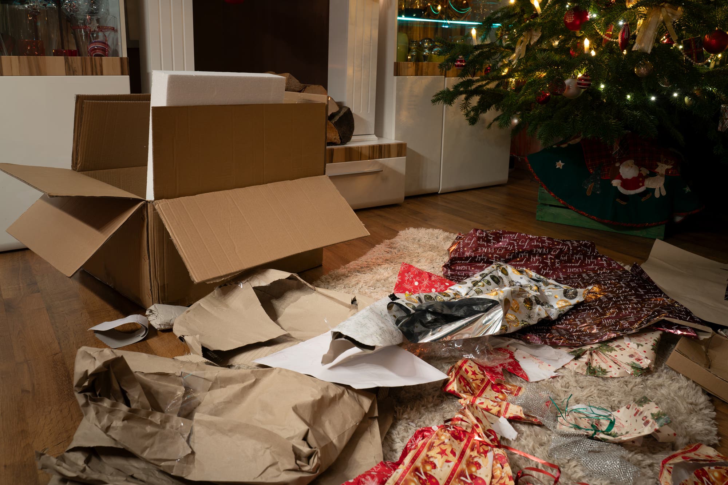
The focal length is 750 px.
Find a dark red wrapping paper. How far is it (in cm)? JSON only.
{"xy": [569, 270], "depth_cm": 221.1}
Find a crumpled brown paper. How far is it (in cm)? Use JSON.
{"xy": [261, 317], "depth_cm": 177.5}
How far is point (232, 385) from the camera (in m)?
1.459
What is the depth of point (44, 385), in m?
1.614
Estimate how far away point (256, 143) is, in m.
2.023
